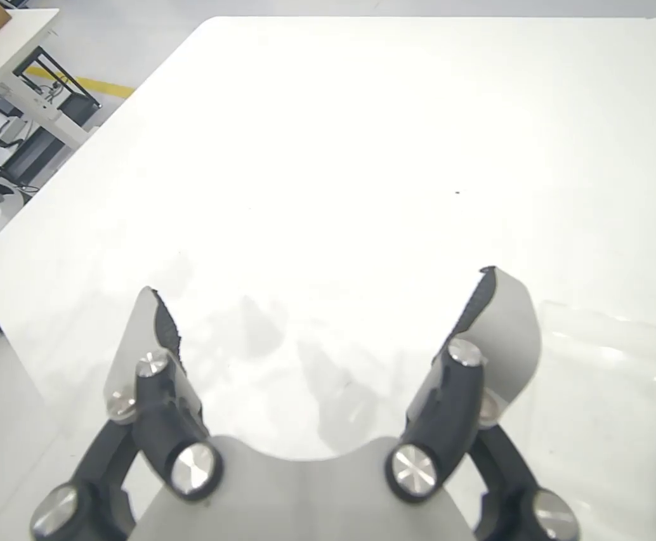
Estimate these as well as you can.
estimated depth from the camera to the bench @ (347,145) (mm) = 297
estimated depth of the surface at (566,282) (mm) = 193
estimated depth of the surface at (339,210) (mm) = 271
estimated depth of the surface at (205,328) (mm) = 266
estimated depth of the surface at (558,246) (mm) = 203
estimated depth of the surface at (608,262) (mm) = 190
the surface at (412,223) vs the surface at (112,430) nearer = surface at (112,430)
